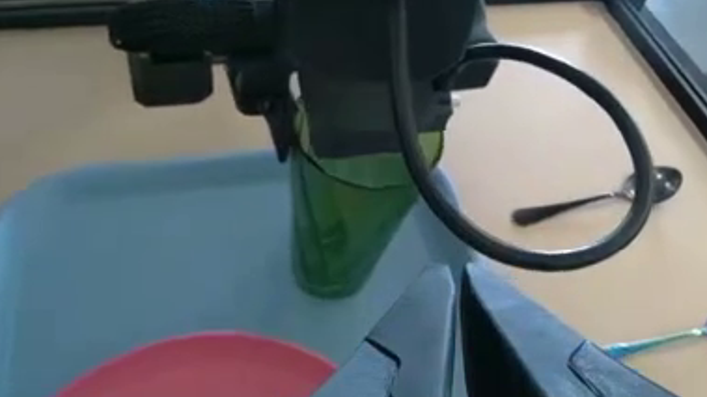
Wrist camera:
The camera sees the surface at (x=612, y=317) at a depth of 46.8 centimeters.
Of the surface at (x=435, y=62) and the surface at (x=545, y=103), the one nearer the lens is the surface at (x=435, y=62).
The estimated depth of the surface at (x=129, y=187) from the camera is 50.8 centimeters.
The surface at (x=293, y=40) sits 19.5 centimeters from the camera.
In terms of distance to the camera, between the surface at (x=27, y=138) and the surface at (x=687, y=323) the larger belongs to the surface at (x=27, y=138).
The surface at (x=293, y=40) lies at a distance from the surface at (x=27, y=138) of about 43.2 centimeters.
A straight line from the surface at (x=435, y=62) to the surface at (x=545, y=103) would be 45.8 centimeters long.
